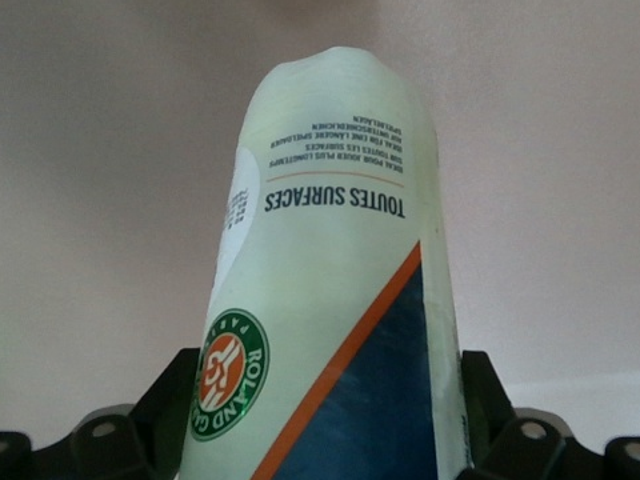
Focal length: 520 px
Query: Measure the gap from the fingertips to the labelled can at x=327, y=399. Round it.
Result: The Euclidean distance from the gripper fingertips to the labelled can at x=327, y=399 is 2 inches.
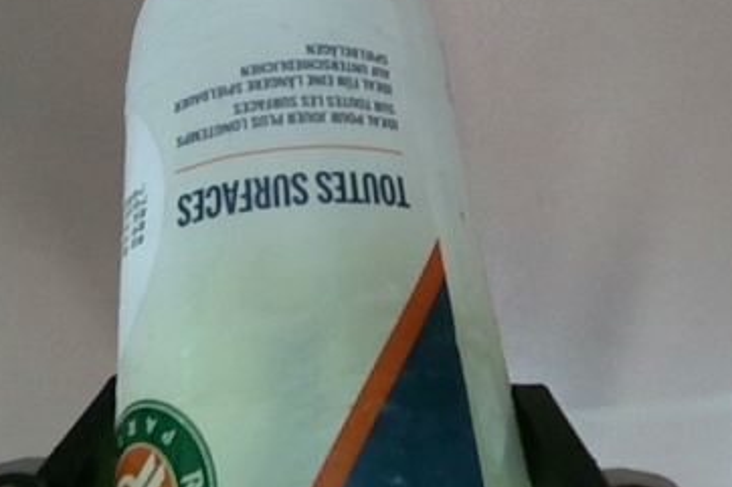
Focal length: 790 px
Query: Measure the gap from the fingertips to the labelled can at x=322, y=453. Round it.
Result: The Euclidean distance from the gripper fingertips to the labelled can at x=322, y=453 is 2 inches.
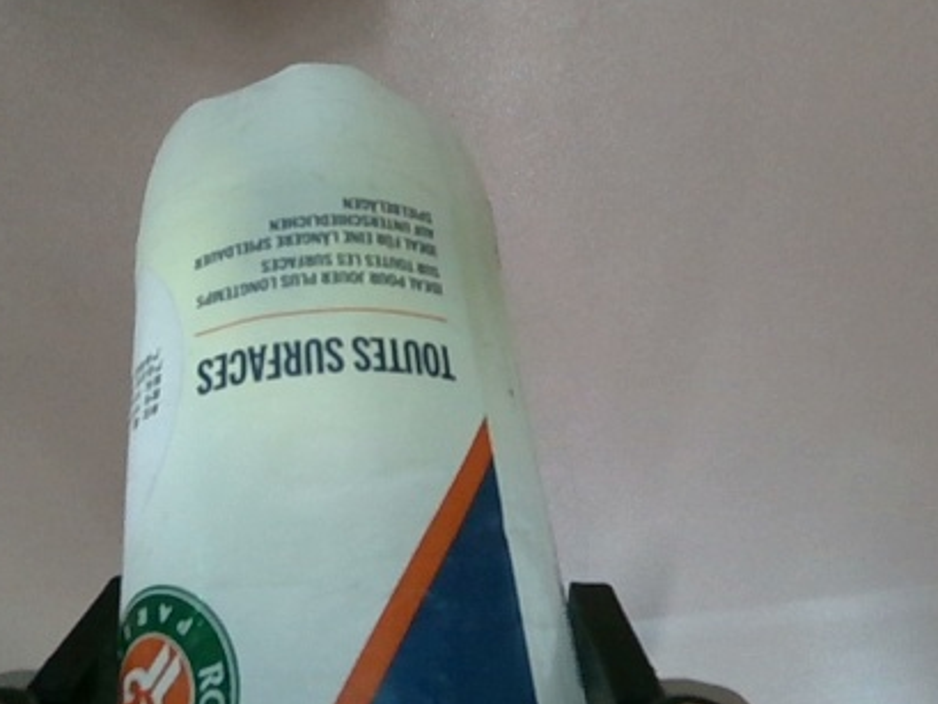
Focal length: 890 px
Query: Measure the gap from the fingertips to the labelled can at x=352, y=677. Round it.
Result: The Euclidean distance from the gripper fingertips to the labelled can at x=352, y=677 is 2 inches.
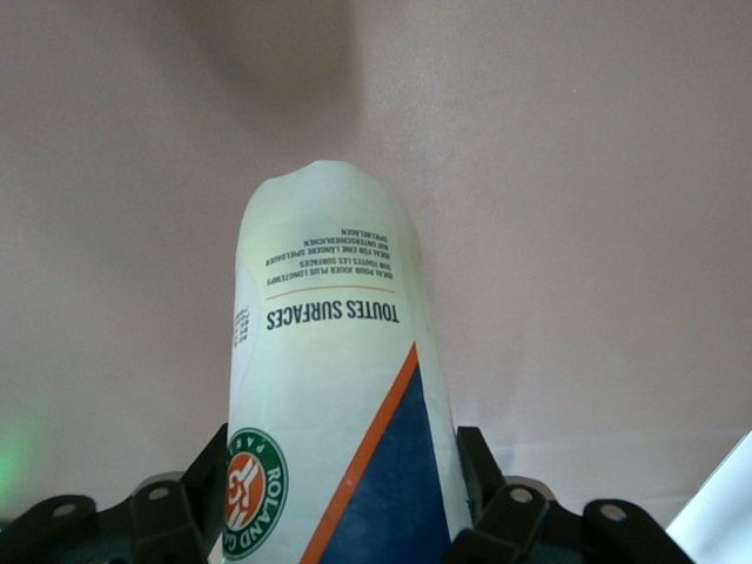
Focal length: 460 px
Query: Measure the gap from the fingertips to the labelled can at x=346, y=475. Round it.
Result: The Euclidean distance from the gripper fingertips to the labelled can at x=346, y=475 is 2 inches.
